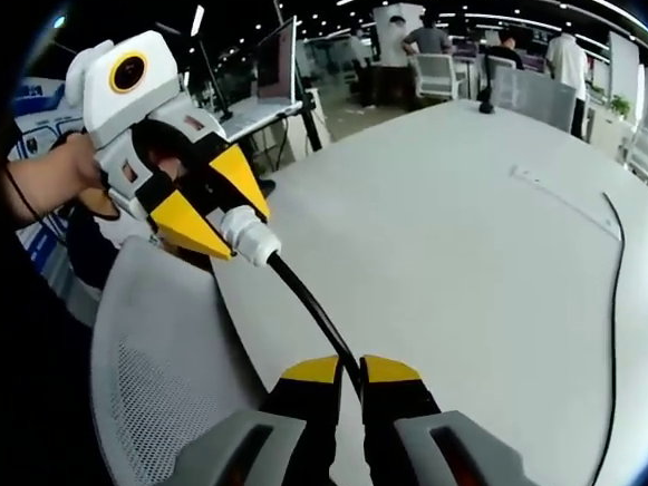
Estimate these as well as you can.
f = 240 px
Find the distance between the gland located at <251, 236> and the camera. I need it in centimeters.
Around 10.6 centimeters.
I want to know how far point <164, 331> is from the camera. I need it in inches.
Approximately 8.8 inches.
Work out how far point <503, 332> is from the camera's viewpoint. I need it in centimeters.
18.8 centimeters from the camera.
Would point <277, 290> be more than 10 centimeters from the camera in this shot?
Yep
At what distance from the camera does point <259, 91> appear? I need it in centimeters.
68.3 centimeters or so.
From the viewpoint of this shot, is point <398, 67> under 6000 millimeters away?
Yep
